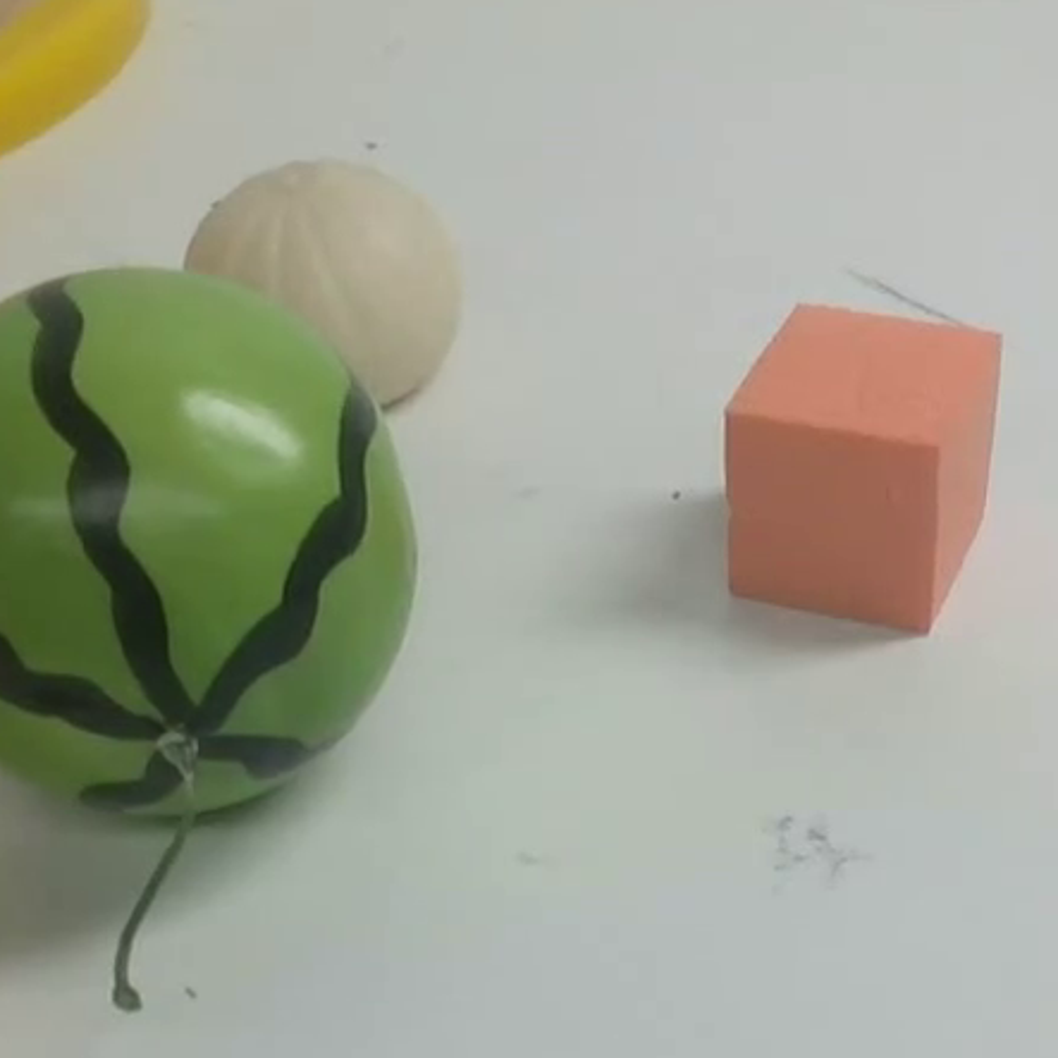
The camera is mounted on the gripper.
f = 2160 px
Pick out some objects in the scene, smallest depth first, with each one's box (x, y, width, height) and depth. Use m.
- orange cube: [724, 306, 277, 327], 0.322 m
- beige toy bun: [184, 160, 277, 244], 0.380 m

